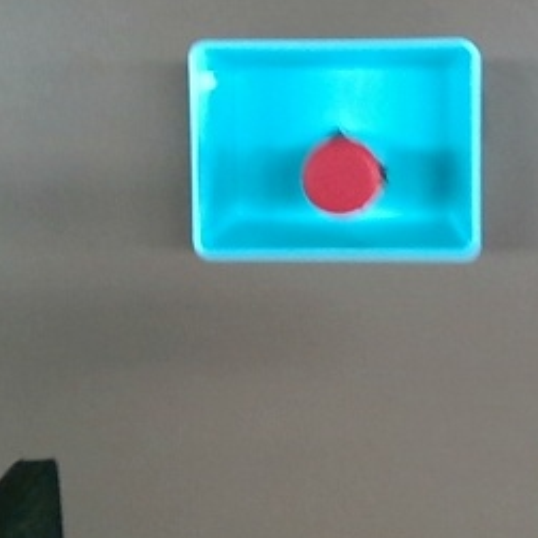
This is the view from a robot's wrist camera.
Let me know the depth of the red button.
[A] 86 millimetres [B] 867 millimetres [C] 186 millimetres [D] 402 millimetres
[D]
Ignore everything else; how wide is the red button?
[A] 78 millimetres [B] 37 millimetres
[B]
